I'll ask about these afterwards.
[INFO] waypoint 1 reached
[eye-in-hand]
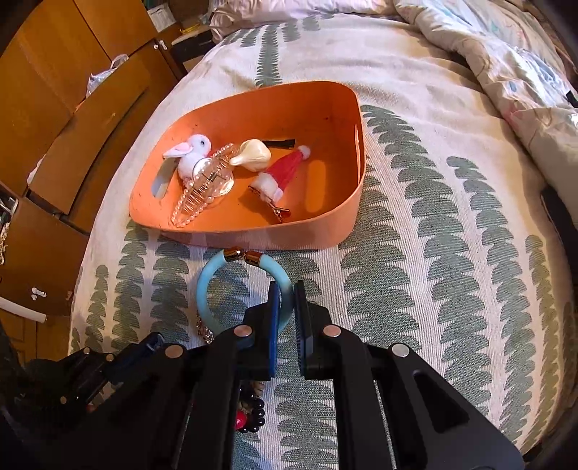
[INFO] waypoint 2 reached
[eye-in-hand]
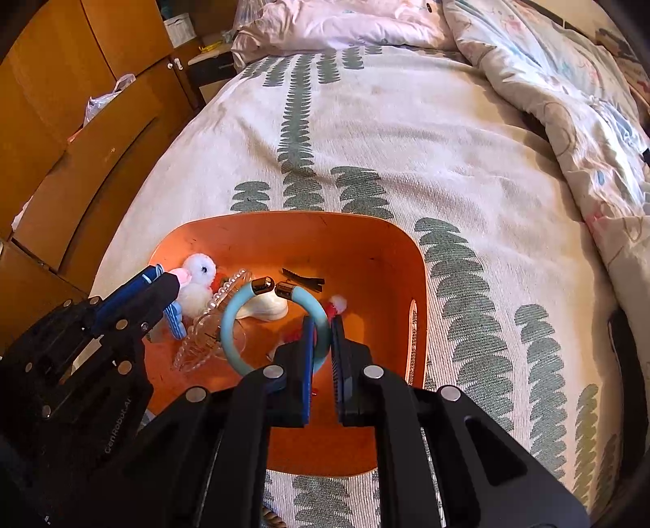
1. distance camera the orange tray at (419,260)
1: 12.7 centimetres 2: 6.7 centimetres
1: 12.7 centimetres
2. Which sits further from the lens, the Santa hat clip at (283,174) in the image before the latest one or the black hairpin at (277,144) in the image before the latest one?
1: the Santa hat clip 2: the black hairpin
2: the black hairpin
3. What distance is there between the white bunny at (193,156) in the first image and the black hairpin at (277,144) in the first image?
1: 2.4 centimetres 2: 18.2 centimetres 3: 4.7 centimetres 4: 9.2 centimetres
4: 9.2 centimetres
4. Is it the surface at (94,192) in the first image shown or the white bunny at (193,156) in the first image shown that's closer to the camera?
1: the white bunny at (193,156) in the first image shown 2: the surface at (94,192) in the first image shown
1: the white bunny at (193,156) in the first image shown
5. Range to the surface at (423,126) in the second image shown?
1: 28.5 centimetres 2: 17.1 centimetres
1: 28.5 centimetres
